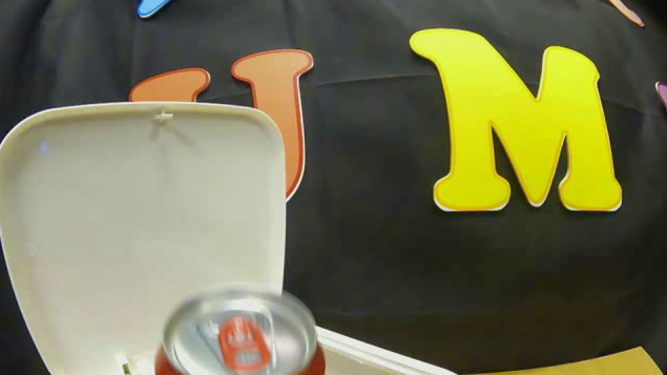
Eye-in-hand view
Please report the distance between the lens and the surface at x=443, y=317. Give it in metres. 0.455 m
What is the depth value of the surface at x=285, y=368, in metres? 0.087 m
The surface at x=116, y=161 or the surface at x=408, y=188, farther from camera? the surface at x=408, y=188
